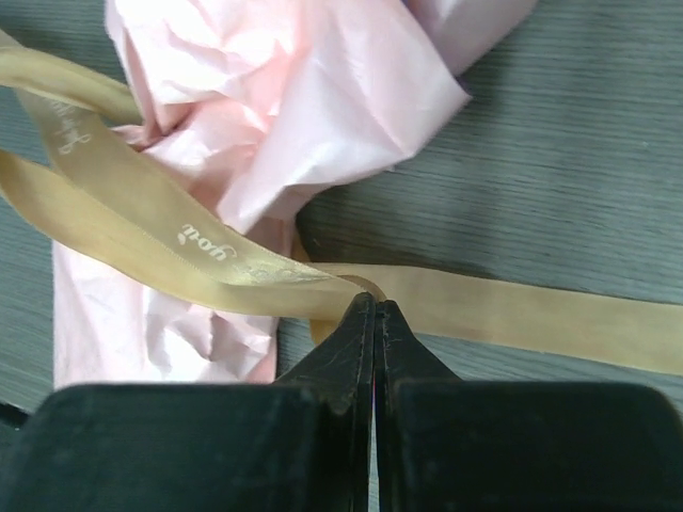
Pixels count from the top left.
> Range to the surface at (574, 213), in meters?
The depth is 0.161 m.
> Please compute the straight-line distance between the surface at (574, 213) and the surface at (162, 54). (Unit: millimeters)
It's about 148 mm.
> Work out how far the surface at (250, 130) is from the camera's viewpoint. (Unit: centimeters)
I'd estimate 15.7 cm.
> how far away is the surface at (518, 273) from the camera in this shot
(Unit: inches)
Looks like 6.8 in.
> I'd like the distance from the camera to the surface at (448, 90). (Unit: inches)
That's 4.3 in.
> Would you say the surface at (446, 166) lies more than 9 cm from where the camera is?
yes
